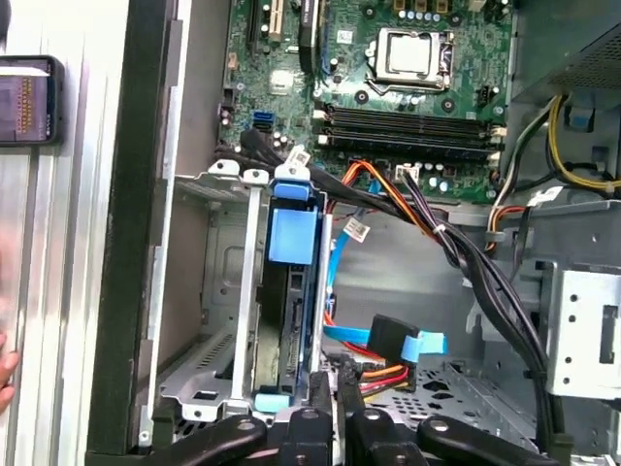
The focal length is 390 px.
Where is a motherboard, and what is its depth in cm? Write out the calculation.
Pixel: (395, 84)
Edge pixels: (224, 87), (505, 102)
Span in the image = sqrt((505 - 224)**2 + (102 - 87)**2) = 281 px
Physical span ~ 24.5 cm
Distance = focal length * physical span / span in the image = 390 * 24.5 / 281 = 34.0 cm
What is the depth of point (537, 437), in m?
0.21
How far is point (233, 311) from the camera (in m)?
0.34
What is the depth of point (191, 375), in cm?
22.3
